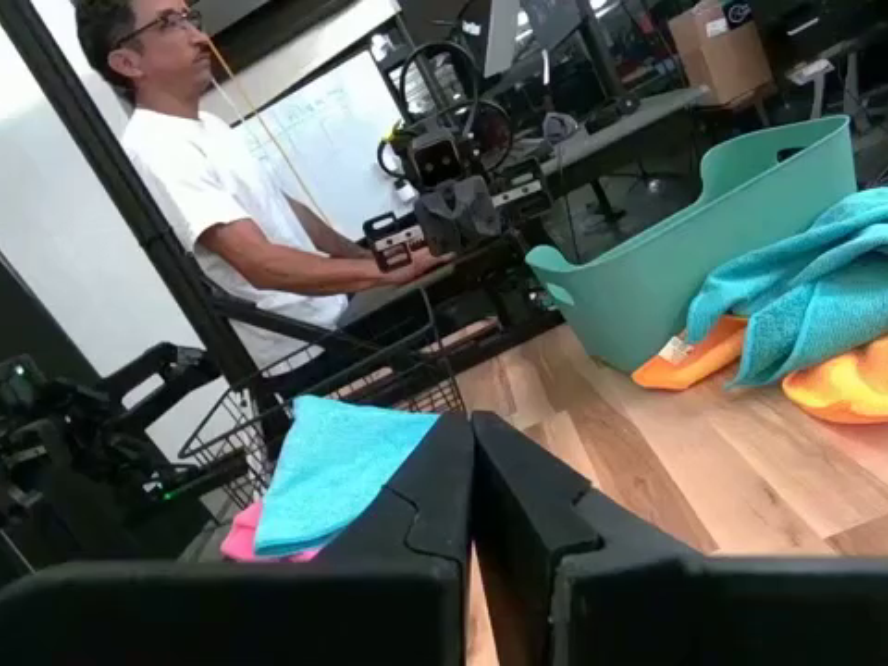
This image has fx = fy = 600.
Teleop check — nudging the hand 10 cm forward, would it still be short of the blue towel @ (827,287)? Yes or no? Yes.
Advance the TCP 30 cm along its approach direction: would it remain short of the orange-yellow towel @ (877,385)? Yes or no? No.
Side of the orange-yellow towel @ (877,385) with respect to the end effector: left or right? right
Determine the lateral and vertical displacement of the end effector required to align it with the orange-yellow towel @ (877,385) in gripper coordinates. Right by 27.0 cm and down by 10.1 cm.
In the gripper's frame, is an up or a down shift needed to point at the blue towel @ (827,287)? Down.
